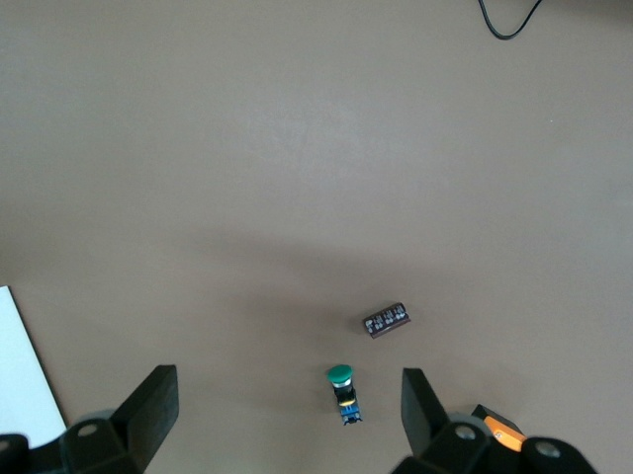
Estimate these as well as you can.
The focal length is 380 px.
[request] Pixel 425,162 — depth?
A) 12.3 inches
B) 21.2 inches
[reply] B
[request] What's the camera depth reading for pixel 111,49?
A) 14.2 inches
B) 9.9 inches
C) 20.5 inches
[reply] C
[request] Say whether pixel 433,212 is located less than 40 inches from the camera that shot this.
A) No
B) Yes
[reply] B
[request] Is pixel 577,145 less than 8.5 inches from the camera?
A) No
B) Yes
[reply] A
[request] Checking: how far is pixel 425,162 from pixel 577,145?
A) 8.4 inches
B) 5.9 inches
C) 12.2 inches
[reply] A
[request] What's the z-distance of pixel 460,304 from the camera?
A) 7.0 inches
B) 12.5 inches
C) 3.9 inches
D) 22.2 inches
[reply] D
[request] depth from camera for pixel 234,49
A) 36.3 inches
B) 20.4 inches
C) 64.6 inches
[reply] B
